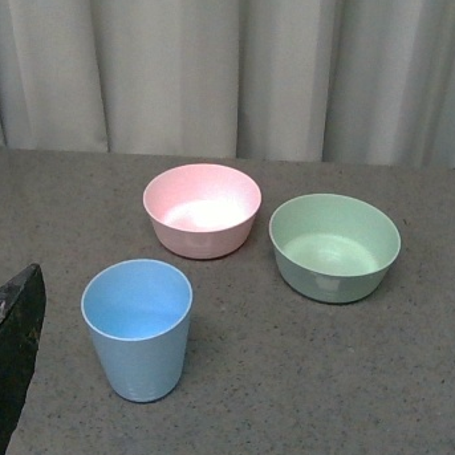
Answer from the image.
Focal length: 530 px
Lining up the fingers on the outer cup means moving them 6.4 cm to the left and 25.2 cm down.
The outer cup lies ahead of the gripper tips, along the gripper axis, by 21.9 cm.
